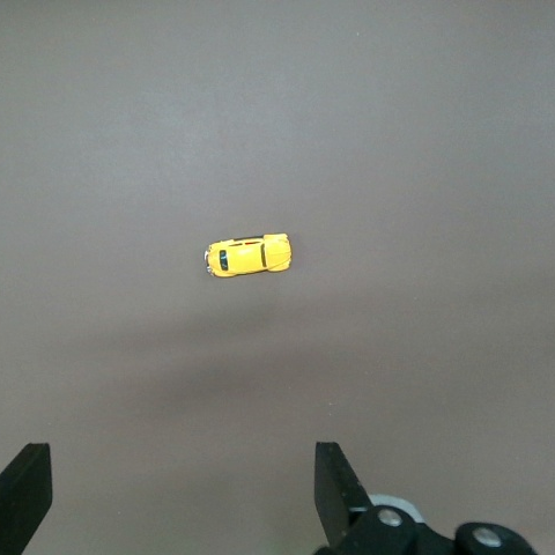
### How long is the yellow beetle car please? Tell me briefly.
Approximately 10.8cm.

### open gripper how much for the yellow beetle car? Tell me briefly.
Close to 4.5cm.

